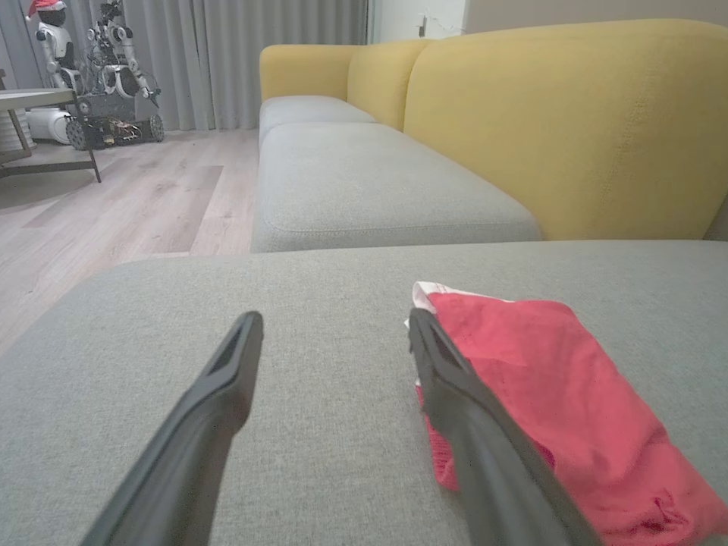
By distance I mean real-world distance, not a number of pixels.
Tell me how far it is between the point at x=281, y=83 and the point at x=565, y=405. 295.0 cm
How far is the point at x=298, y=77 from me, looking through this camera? 266.1 cm
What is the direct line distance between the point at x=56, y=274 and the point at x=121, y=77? 238.4 cm
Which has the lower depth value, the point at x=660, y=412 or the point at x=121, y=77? the point at x=660, y=412
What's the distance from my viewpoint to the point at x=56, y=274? 108.7 cm
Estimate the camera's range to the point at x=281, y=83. 268.4 cm
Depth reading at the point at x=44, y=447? 22.1 cm
